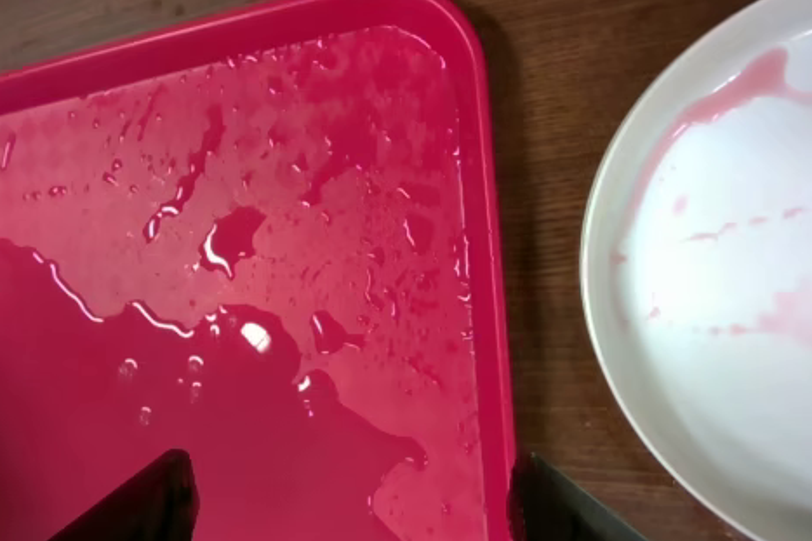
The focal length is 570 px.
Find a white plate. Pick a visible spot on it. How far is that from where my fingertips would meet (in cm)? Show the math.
Where the fingertips would meet: at (350, 476), depth ~ 9.5 cm
White plate: at (774, 289), depth ~ 19.1 cm
Forward = object depth - fingertip depth = 19.1 - 9.5 = 9.6 cm
Right of the fingertips ~ 14.5 cm
Down from the fingertips ~ -2.8 cm
Distance = sqrt(forward**2 + right**2 + down**2) = sqrt(9.6**2 + 14.5**2 + (-2.8)**2) = 17.6 cm
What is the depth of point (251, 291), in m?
0.256
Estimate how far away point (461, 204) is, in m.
0.227
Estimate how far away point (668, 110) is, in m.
0.194
